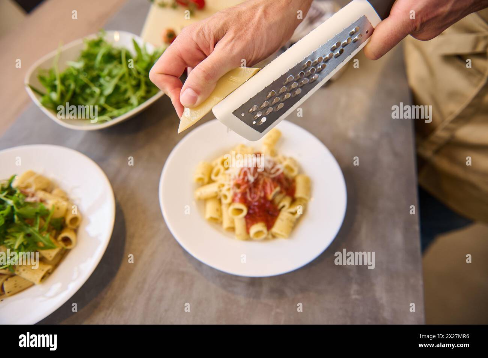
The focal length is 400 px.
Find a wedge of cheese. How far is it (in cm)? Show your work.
Pixel: (216, 95)
Edges: (178, 128), (253, 67)
Size in pixels = √((253 − 178)² + (128 − 67)²) = 97 px
True size ≈ 11.4 cm
Depth = focal length × true size ÷ size in pixels = 400 × 11.4 ÷ 97 = 47.0 cm
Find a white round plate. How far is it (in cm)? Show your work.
Pixel: (223, 241)
Edges: (159, 195), (345, 213)
Size in pixels = √((345 − 159)² + (213 − 195)²) = 187 px
True size ≈ 26.6 cm
Depth = focal length × true size ÷ size in pixels = 400 × 26.6 ÷ 187 = 56.9 cm
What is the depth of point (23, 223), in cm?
52.9
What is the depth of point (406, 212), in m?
0.614
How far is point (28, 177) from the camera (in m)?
0.579
